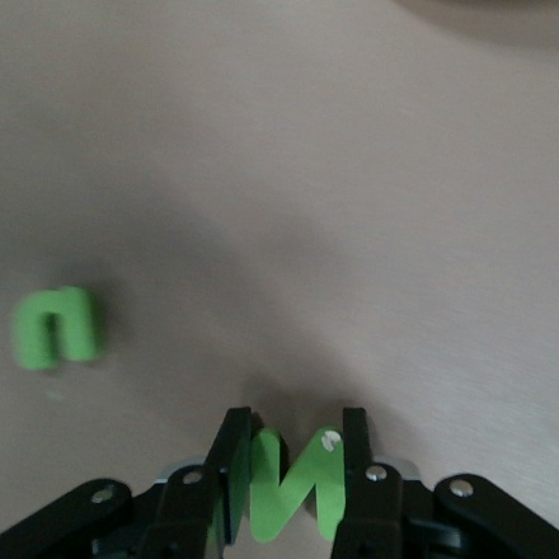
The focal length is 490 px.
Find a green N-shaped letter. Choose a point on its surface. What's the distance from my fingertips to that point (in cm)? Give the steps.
Where the fingertips would meet: at (295, 435), depth ~ 16.4 cm
Green N-shaped letter: at (55, 324), depth ~ 16.2 cm
Forward = object depth - fingertip depth = 16.2 - 16.4 = -0.2 cm
Right of the fingertips ~ -8.0 cm
Down from the fingertips ~ -3.7 cm
Straight-line distance = sqrt(forward**2 + right**2 + down**2) = sqrt((-0.2)**2 + (-8.0)**2 + (-3.7)**2) = 8.8 cm
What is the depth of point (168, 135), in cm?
17.6
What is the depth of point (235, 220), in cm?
17.2
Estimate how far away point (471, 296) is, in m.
0.169
